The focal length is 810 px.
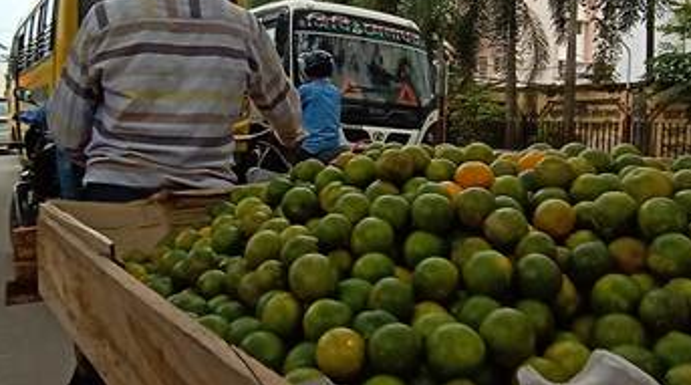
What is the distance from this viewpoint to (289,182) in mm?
2447

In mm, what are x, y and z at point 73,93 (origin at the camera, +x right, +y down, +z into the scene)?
(-895, -325, 2663)

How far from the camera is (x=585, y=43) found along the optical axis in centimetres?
3806

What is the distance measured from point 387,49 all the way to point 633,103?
8.01 m

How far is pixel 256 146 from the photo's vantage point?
28.8 feet

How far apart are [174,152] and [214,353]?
1.67m

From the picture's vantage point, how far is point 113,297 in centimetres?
161

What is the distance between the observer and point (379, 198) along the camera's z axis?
2.02 meters

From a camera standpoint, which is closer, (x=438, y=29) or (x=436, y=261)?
(x=436, y=261)

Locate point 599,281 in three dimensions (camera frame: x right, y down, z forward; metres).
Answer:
(0.50, 0.18, 1.60)

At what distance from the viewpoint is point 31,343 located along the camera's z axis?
4905 millimetres

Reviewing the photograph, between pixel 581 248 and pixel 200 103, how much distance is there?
4.78 ft

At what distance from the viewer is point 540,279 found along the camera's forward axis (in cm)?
157

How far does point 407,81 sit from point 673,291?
1020 cm

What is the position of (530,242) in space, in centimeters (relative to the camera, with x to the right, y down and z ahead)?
(38, 10, 168)

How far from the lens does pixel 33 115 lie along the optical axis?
9.29 meters

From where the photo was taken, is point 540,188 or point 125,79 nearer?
point 540,188

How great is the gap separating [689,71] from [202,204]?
15.4m

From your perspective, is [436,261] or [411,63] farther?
[411,63]

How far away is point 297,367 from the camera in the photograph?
149cm

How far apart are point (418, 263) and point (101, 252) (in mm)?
720

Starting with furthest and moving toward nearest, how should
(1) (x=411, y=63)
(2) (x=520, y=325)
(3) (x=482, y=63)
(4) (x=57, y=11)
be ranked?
(3) (x=482, y=63), (1) (x=411, y=63), (4) (x=57, y=11), (2) (x=520, y=325)

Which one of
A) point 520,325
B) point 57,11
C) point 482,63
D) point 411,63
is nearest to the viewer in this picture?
point 520,325
